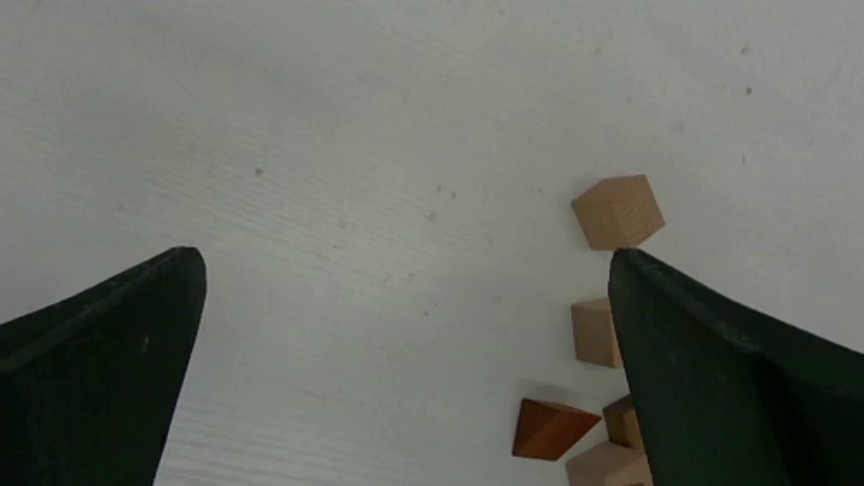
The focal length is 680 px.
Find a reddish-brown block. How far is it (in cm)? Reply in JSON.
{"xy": [551, 428], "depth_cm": 32.7}
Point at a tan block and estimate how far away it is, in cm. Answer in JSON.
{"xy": [608, 476], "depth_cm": 32.7}
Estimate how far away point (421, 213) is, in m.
0.32
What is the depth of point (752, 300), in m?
0.42
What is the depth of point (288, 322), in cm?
28.6
